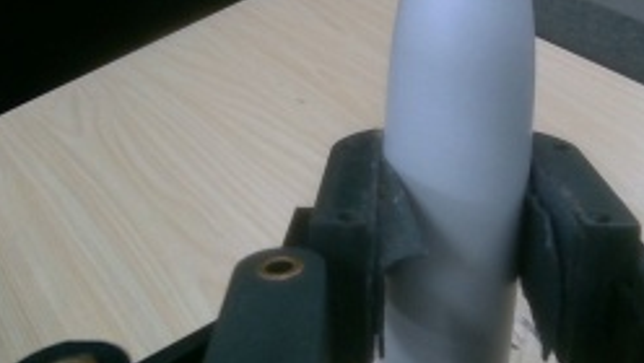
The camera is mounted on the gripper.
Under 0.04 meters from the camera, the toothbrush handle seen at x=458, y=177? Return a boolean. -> False
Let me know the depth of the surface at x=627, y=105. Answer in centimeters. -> 41.5 centimeters.
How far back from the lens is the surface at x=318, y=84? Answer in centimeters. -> 49.1 centimeters.
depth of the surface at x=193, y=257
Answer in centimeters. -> 38.9 centimeters.
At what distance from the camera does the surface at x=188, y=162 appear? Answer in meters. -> 0.452 meters.
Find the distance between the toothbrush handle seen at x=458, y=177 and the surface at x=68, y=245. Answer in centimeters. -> 38.5 centimeters.
